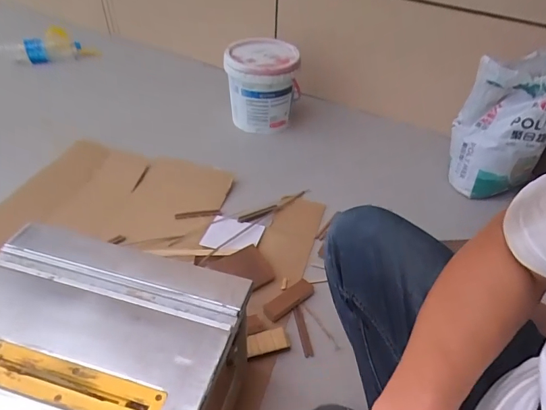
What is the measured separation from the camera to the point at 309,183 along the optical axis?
1.72 m

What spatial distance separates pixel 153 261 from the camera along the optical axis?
0.65 meters

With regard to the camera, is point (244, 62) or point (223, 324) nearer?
point (223, 324)

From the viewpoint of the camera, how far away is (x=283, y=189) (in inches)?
67.95

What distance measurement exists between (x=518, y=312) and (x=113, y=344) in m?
0.49

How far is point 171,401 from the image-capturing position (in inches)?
19.13

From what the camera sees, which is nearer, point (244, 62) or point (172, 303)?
point (172, 303)

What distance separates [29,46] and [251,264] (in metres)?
1.57

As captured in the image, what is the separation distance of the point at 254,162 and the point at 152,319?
1.07 m

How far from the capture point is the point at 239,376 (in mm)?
783

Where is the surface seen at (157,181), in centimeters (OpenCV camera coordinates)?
(-34.4, -7.1, 121.2)

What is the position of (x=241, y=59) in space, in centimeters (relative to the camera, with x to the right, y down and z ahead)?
(-10.3, -47.6, 132.8)

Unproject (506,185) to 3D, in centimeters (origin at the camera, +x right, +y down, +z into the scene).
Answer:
(70.9, -6.0, 120.4)

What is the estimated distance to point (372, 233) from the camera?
1.817 feet

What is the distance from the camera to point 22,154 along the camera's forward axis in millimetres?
1472

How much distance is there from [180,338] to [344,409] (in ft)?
1.26

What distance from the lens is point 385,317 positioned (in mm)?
516

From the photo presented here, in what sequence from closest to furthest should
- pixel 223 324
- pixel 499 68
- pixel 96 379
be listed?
1. pixel 96 379
2. pixel 223 324
3. pixel 499 68

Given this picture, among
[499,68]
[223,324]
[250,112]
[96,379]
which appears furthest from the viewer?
[250,112]

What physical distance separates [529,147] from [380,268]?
857mm

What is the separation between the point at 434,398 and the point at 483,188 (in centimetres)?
104.1

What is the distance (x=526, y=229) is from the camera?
0.35 m

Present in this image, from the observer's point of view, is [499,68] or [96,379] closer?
[96,379]
